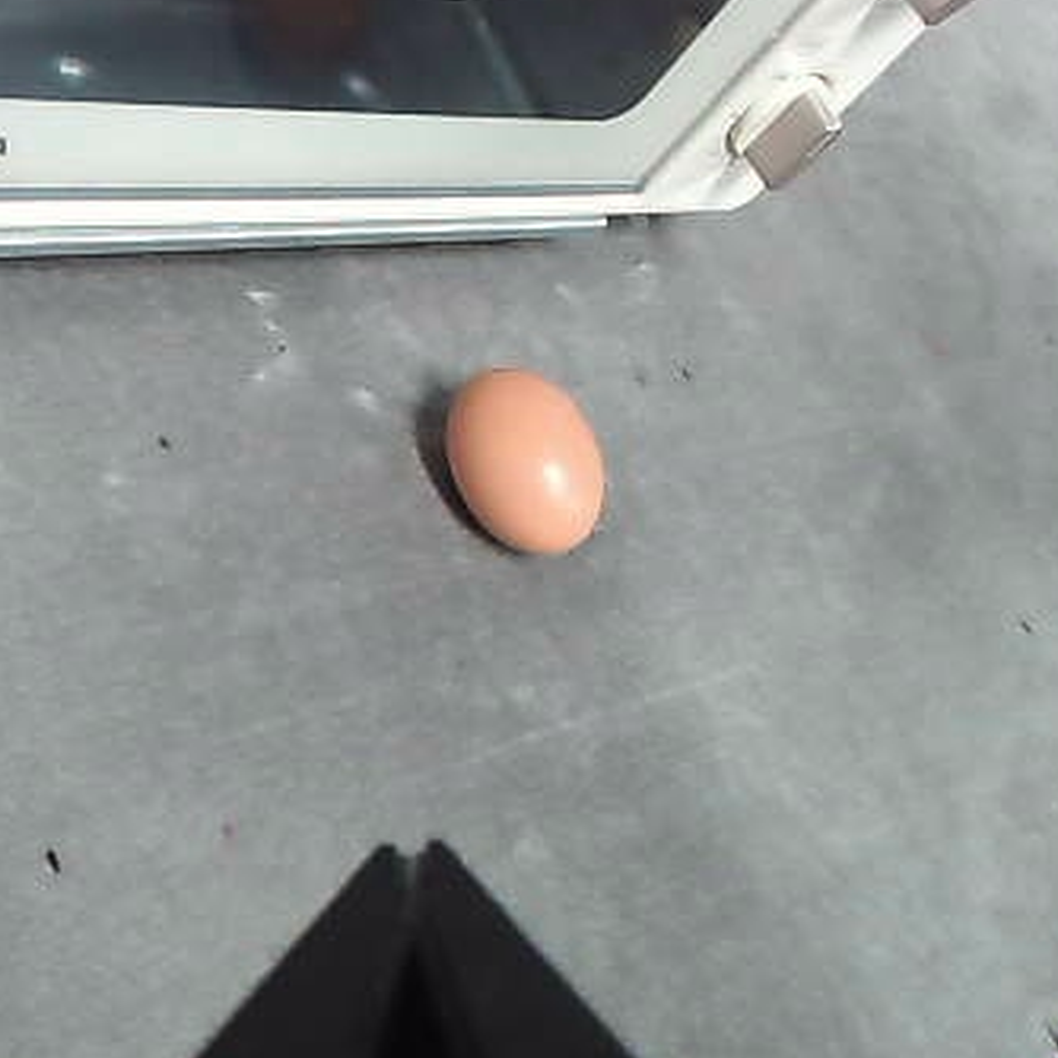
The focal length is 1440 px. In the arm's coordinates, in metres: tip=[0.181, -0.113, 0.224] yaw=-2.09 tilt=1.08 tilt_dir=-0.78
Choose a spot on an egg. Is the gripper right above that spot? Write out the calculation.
Egg: pixel (522, 440)
Spot straight below the gripper: below the picture
Offset right in the picture ≈ 0.115 m
Offset up in the picture ≈ 0.229 m
Picture right, in the arm's axes = (cos(yaw), sin(yaw)) = (cos(-2.09), sin(-2.09)) = (-0.496, -0.868)
Picture up, in the arm's axes = (-sin(yaw), cos(yaw)) = (0.868, -0.496)
Move = offset right × picture right + offset up × picture up = 0.115 × (-0.496, -0.868) + 0.229 × (0.868, -0.496) = (0.142, -0.213) m
Target = tip + move = (0.181, -0.113) + (0.142, -0.213) = (0.323, -0.326) m
Length of the move = √(0.142² + (-0.213)²) = 0.256 m
Lined up (within 0.02 m)? 0.256 ≥ 0.02, so no
